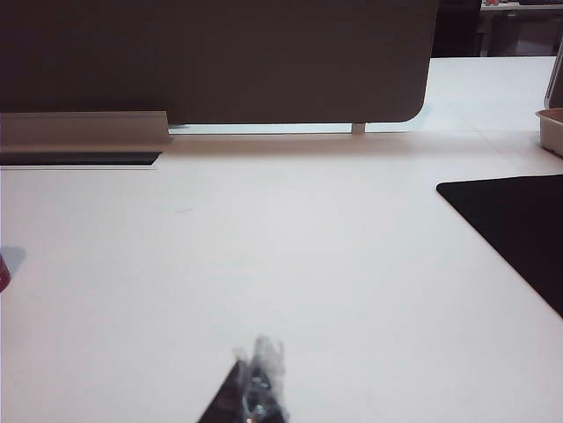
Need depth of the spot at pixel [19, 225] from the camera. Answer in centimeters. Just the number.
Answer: 45.7
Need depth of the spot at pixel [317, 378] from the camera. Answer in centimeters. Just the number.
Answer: 27.0
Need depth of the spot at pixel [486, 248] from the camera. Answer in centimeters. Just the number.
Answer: 39.7
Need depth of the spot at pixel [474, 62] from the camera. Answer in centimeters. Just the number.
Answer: 126.0
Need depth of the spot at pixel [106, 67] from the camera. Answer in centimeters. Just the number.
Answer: 65.4
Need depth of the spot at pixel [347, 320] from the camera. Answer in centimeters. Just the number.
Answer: 31.6
